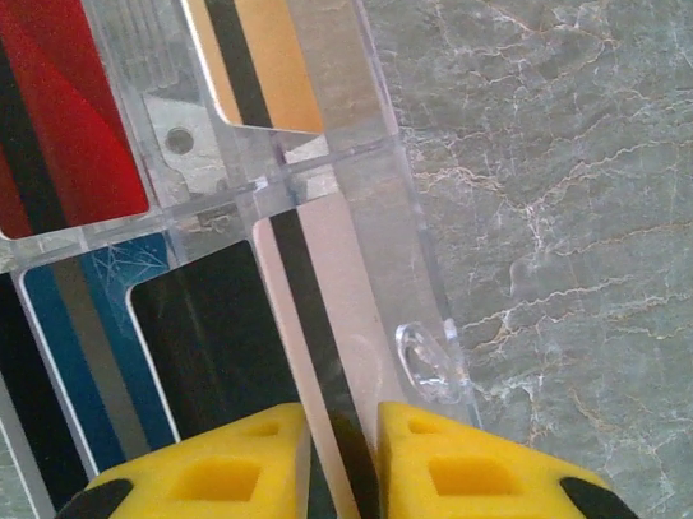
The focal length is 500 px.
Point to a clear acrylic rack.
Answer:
(369, 125)

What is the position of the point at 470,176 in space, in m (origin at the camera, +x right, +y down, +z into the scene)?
(0.049, -0.033, 0.198)

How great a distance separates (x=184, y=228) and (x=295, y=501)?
0.114 m

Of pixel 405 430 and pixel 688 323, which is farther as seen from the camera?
pixel 688 323

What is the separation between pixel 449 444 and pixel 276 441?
0.084 feet

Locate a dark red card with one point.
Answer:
(55, 88)

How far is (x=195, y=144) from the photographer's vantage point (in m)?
0.166

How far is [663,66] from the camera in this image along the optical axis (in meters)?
0.211

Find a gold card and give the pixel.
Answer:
(260, 50)

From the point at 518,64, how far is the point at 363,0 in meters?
0.068

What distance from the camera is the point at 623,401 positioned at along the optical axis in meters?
0.222

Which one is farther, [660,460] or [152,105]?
[660,460]

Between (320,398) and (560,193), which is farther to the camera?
(560,193)

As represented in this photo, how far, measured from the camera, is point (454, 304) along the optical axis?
0.662ft

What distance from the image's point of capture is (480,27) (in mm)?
193

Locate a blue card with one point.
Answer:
[82, 344]

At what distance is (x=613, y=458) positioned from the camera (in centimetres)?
22.4

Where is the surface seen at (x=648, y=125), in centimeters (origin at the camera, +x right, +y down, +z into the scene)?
(13.0, -5.8, 21.2)

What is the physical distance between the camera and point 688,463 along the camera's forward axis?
232 millimetres

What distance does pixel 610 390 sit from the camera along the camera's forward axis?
0.220 meters

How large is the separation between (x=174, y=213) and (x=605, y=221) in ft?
0.572
